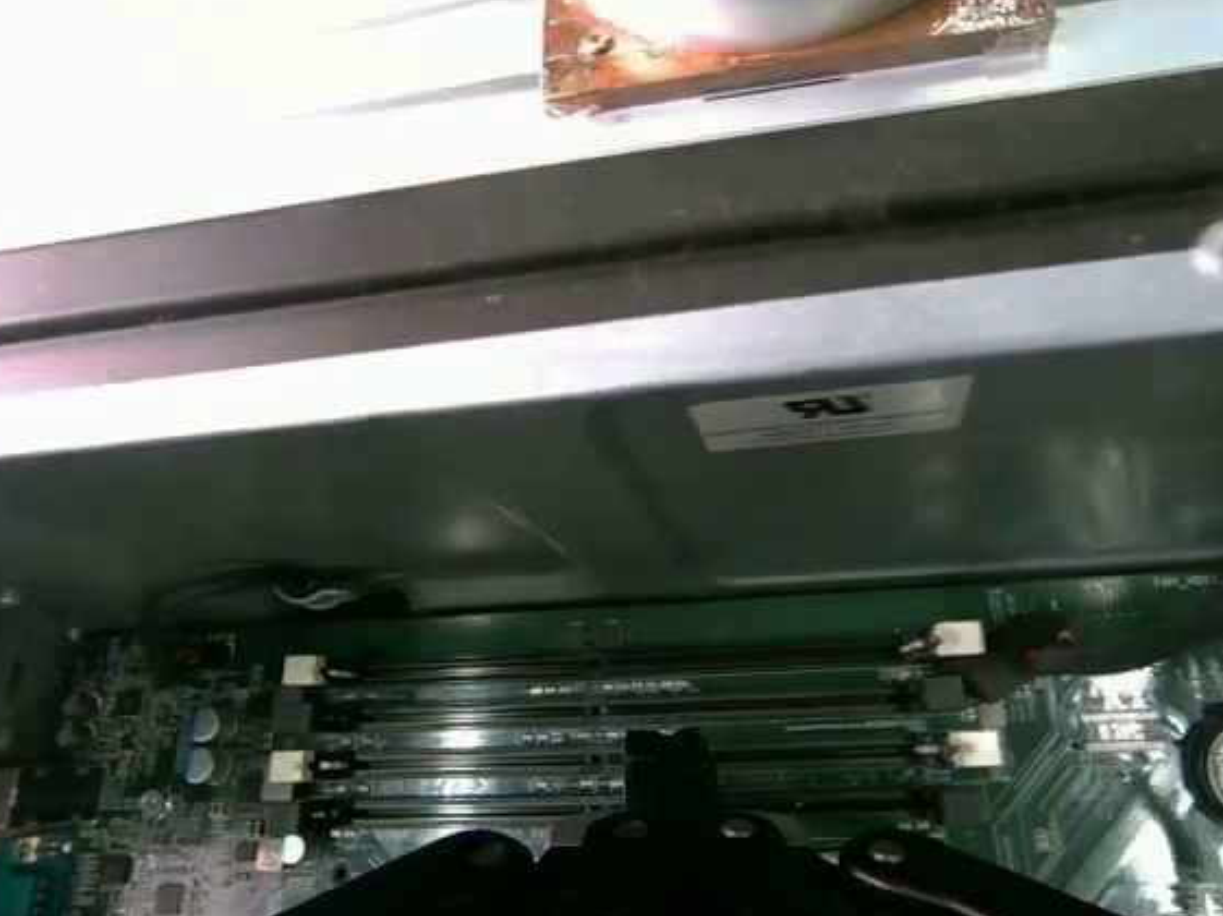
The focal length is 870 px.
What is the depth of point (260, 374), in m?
0.064
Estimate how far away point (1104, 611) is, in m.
0.178
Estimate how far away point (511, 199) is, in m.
0.062
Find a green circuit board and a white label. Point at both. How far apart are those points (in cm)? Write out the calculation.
Green circuit board: pixel (1082, 805), depth ≈ 16.7 cm
White label: pixel (816, 417), depth ≈ 9.7 cm
Difference in the image plane ≈ 10.2 cm
Depth difference = 16.7 - 9.7 = 7.0 cm
Straight-line distance = √(difference in the image plane² + depth difference²) = √(10.2² + 7.0²) = 12.4 cm
